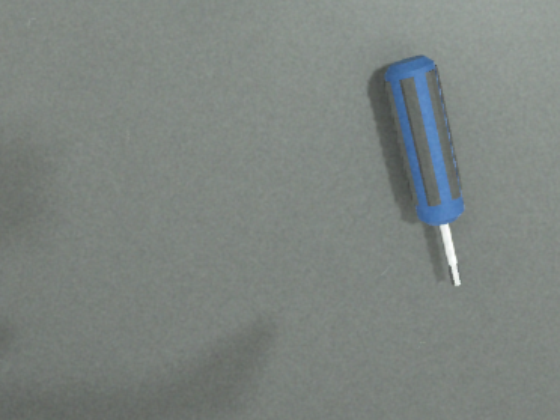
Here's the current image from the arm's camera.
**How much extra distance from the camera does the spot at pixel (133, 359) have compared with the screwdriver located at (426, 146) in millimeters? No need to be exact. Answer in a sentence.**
The depth of the spot at pixel (133, 359) exceeds that of the screwdriver located at (426, 146) by 45mm.

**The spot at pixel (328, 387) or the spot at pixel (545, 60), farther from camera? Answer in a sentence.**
As for the spot at pixel (328, 387) and the spot at pixel (545, 60), the farther away is the spot at pixel (328, 387).

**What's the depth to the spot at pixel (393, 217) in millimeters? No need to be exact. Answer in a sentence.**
The spot at pixel (393, 217) lies at roughly 255mm from the camera.

